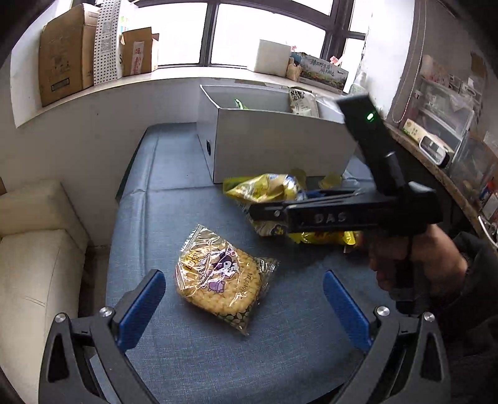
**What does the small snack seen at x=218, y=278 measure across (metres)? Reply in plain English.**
Just about 0.088 m.

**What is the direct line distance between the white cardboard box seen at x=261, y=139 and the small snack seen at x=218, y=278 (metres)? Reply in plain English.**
Looks like 0.195 m.

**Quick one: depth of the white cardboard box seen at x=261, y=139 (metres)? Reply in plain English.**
Maybe 0.258 m.

